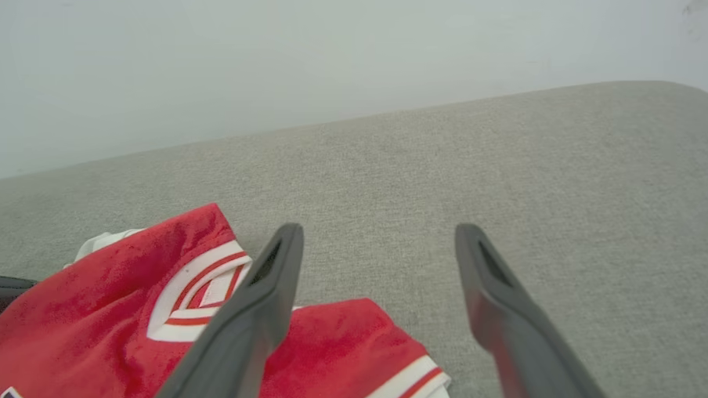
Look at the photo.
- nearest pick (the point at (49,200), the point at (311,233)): the point at (311,233)
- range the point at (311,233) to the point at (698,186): 0.275 meters
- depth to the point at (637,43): 0.524 meters
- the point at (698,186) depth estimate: 0.249 meters
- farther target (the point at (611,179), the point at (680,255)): the point at (611,179)
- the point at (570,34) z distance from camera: 0.522 meters
